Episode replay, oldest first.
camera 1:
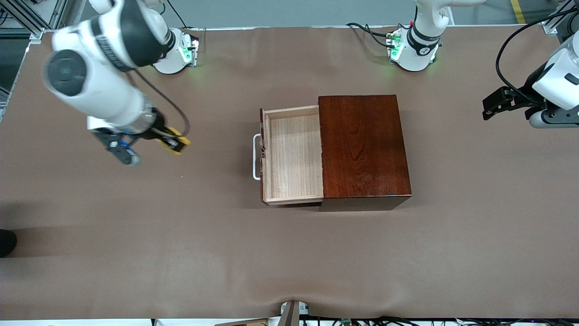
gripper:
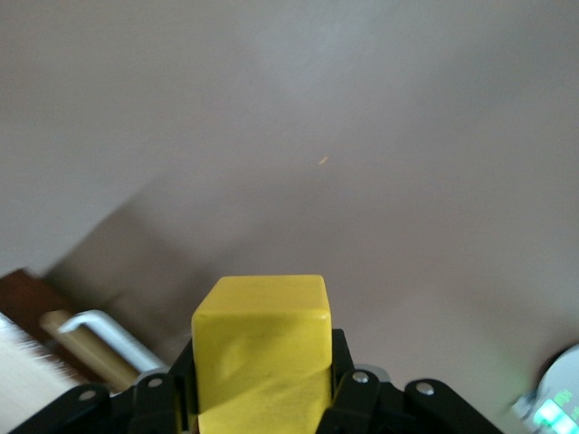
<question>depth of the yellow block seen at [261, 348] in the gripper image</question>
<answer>0.125 metres</answer>
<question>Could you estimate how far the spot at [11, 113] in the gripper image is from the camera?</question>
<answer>0.421 metres</answer>
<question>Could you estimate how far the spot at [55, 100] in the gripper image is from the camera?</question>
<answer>0.419 metres</answer>
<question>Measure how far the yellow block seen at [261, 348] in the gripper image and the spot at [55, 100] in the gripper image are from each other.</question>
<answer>0.445 metres</answer>
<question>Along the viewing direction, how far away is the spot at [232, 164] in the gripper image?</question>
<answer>0.447 metres</answer>
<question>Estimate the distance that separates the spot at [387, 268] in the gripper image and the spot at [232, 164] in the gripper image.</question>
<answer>0.256 metres</answer>
